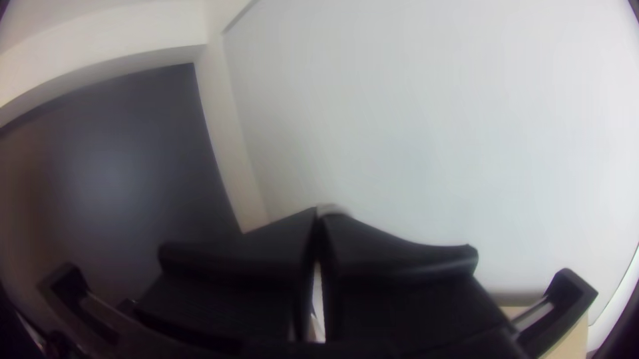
far object pixel [200, 166] vs pixel [437, 80]: Pixel [200, 166]
point-to-point distance pixel [200, 166]–pixel [416, 147]: 60.8 inches
pixel [437, 80] distance from pixel [283, 66]: 23.3 inches
proximity winner pixel [416, 236] vs pixel [286, 70]: Pixel [416, 236]
